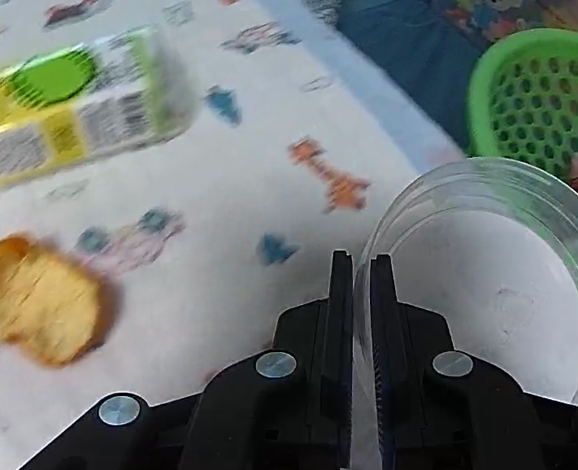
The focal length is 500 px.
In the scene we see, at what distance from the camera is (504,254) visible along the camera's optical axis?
149mm

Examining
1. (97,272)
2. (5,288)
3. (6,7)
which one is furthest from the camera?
(6,7)

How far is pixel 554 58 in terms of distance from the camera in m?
0.352

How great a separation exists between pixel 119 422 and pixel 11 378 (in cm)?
15.5

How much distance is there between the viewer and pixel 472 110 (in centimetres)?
27.9

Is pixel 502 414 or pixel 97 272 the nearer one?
pixel 502 414

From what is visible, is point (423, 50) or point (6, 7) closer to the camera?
point (6, 7)

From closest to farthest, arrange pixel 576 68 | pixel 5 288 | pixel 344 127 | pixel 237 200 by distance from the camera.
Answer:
pixel 5 288 → pixel 237 200 → pixel 344 127 → pixel 576 68

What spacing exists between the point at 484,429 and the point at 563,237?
0.366ft

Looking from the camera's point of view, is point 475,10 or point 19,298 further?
point 475,10

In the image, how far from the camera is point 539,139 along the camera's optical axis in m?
0.432

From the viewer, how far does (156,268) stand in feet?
0.735

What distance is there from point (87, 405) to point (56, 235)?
8.4 centimetres

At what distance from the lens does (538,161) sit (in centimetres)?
44.8

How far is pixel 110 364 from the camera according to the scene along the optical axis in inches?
7.83

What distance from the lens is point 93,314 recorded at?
187 millimetres

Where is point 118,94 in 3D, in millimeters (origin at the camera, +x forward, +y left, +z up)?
(221, 82, 63)

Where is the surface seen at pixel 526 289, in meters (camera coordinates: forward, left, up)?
(0.145, -0.073, -0.019)

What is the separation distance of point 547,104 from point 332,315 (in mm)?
390

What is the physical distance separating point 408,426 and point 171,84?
0.258 m

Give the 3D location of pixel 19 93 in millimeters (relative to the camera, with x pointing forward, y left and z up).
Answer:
(212, 134, 62)

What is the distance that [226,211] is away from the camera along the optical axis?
0.243 metres

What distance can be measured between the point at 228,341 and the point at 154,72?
130mm
